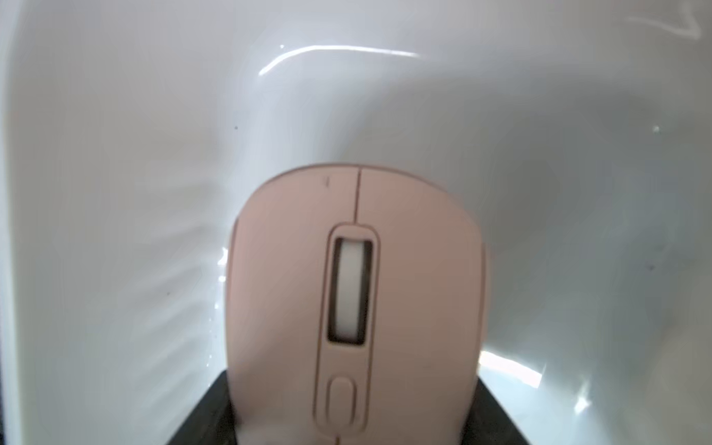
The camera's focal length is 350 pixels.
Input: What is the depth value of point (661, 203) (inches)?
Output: 4 inches
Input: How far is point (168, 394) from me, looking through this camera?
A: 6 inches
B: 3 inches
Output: A: 6 inches
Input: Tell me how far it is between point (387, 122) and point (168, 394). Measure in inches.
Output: 5 inches
